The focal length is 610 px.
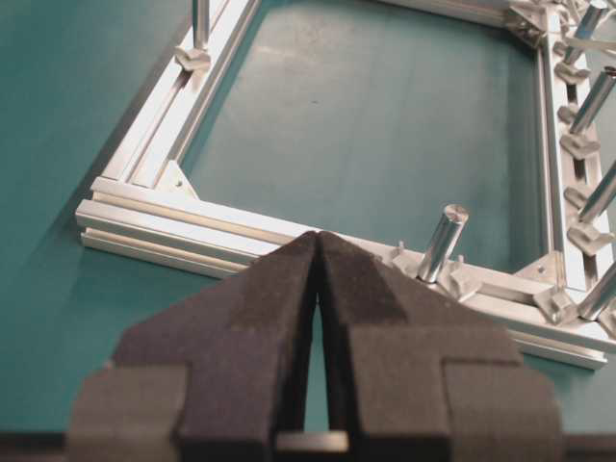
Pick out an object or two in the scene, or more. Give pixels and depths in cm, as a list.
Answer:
- slanting cylindrical post (443, 241): 30.8 cm

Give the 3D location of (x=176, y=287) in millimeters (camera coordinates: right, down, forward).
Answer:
(-68, 34, 345)

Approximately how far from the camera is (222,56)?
458mm

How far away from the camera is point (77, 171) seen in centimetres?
39.1

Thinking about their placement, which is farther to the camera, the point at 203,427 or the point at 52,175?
the point at 52,175

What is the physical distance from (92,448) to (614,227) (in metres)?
0.423

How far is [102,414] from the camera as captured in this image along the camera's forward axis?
6.9 centimetres

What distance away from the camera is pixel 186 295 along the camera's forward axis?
34.2 cm

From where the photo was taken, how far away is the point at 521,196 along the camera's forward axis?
422 mm

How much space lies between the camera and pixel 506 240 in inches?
15.55

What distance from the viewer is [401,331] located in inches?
3.15

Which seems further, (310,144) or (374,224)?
(310,144)

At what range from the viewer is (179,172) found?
0.374 metres

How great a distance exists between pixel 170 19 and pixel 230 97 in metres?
0.110

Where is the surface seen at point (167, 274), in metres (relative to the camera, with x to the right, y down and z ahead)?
(-0.074, 0.027, 0.349)

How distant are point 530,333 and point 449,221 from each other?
87mm

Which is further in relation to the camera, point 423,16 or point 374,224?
point 423,16
